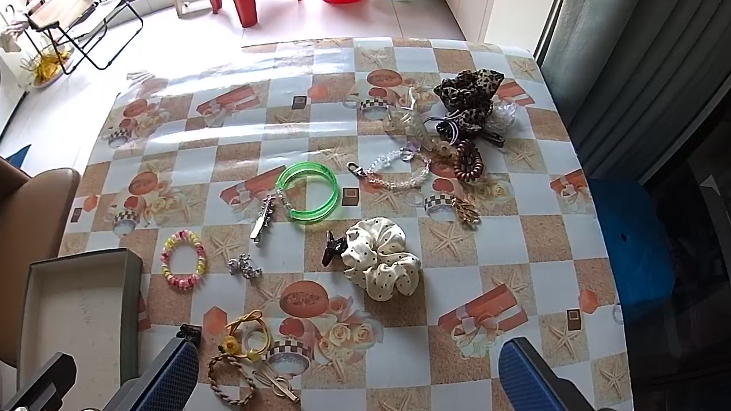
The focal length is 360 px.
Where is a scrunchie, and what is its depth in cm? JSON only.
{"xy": [377, 261], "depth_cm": 37.0}
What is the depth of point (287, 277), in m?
0.39
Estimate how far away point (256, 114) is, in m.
0.49
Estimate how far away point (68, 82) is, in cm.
151.2
